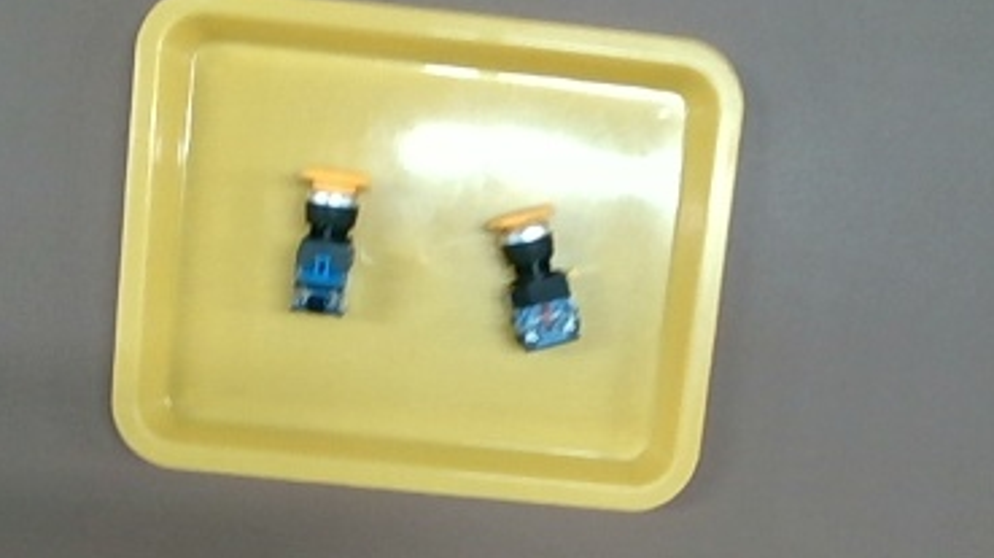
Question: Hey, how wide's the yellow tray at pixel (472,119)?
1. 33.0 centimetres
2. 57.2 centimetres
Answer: 1

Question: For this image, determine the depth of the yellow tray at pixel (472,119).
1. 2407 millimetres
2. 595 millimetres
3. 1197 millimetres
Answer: 2

